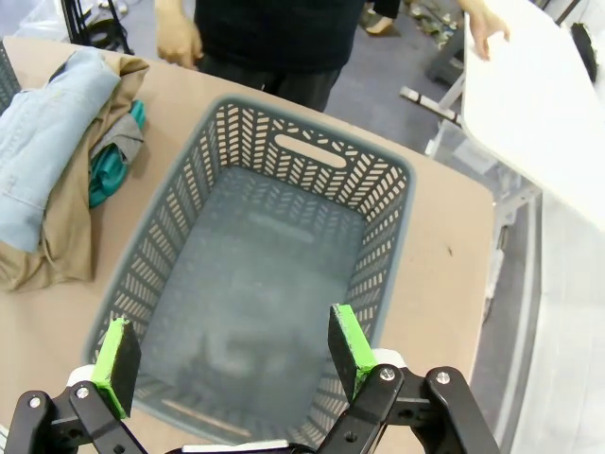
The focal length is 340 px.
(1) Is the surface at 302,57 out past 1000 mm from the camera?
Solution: No
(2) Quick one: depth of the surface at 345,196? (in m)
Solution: Looks like 0.420 m.
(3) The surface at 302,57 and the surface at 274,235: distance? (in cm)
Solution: It's about 39.2 cm.
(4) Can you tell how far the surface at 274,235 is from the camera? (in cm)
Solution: 41.3 cm, roughly.
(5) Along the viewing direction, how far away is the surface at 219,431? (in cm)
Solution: I'd estimate 23.7 cm.
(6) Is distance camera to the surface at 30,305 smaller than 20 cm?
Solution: No
